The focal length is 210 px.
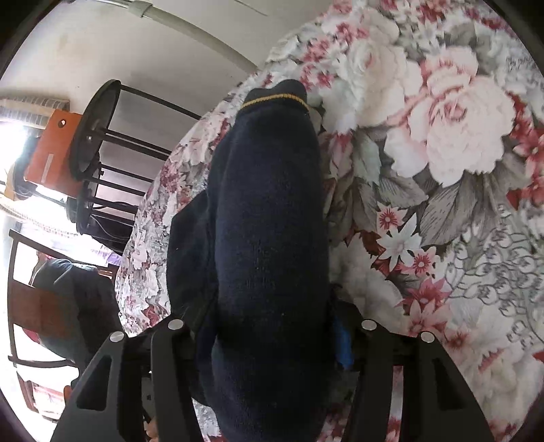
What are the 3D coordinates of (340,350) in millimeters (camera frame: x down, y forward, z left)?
(52, 76, -29)

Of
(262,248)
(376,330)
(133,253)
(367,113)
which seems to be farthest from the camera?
(133,253)

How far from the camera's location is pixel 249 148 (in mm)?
118

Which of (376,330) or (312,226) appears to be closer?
(376,330)

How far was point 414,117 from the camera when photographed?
95mm

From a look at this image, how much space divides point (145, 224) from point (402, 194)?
1.647 ft

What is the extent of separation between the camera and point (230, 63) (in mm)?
527

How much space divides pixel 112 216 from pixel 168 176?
1.004 m

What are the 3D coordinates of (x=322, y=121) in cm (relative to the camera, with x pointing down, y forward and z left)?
(-8.3, 14.1, -3.8)

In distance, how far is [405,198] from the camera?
0.330ft

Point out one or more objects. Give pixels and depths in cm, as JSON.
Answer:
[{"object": "navy garment", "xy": [268, 217], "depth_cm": 10.3}]

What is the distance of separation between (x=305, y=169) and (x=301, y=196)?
0.69 inches

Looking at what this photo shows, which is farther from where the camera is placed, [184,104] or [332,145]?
[184,104]

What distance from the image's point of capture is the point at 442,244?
0.081 m

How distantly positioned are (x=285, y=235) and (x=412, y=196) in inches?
2.96

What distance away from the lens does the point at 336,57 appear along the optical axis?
0.127 m

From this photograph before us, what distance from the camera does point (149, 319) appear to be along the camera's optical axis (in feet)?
1.188

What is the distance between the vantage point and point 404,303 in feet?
0.302
